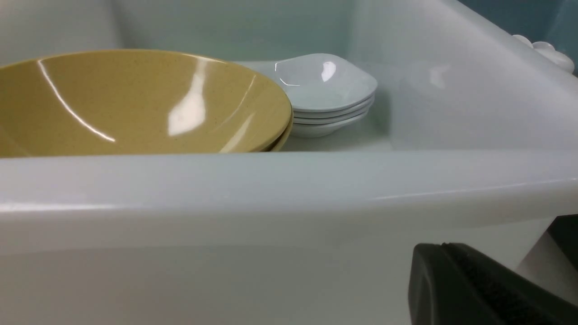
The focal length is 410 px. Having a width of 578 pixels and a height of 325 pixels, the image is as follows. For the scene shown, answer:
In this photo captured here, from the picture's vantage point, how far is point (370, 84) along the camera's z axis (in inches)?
16.37

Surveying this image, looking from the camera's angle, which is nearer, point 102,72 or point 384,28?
point 102,72

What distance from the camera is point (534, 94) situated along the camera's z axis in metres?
0.211

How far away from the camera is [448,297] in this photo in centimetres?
9.0

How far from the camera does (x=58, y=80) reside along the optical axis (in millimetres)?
324

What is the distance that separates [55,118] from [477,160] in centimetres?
30.2

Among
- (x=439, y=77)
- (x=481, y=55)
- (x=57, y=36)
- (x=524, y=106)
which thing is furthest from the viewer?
(x=57, y=36)

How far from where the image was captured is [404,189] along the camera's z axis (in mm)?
131

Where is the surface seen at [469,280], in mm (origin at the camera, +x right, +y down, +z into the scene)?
(42, 26, 95)

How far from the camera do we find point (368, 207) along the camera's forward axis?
127 mm

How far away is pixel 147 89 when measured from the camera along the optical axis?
1.176 ft

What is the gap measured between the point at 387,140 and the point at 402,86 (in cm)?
5.7

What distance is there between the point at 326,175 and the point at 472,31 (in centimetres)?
20.7

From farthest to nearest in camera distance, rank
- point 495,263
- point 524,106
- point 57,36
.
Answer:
point 57,36, point 524,106, point 495,263

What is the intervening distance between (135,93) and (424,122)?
0.812 ft

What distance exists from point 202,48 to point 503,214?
1.671 ft

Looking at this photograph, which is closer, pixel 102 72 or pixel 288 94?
pixel 102 72

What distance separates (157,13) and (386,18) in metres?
0.302

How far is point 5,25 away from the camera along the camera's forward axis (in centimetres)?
33.4

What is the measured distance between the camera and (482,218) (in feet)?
0.455

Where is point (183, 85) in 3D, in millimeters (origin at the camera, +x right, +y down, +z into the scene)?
(-95, -72, 361)

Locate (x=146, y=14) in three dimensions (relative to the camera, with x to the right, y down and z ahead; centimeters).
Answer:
(-19.2, -20.4, 54.6)

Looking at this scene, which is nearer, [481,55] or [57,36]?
[481,55]
